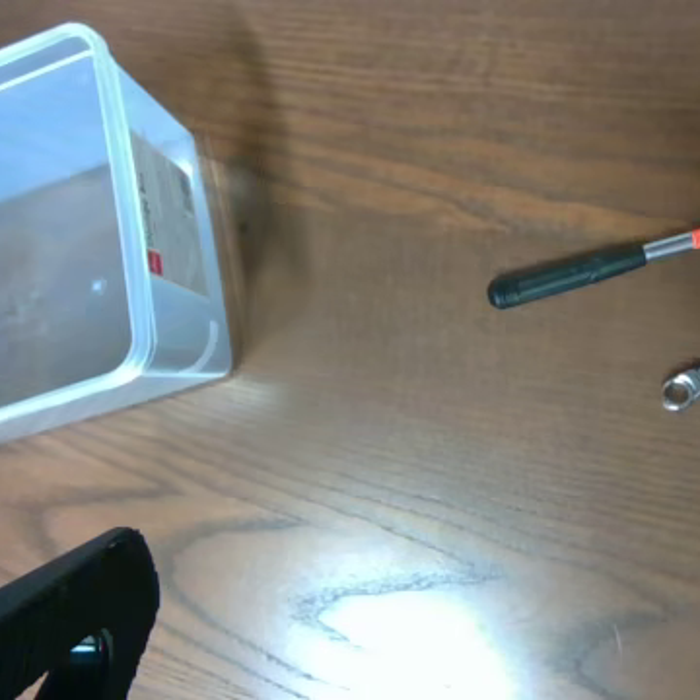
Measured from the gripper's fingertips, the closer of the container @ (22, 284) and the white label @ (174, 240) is the white label.
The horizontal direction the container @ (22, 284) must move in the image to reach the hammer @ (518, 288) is right.
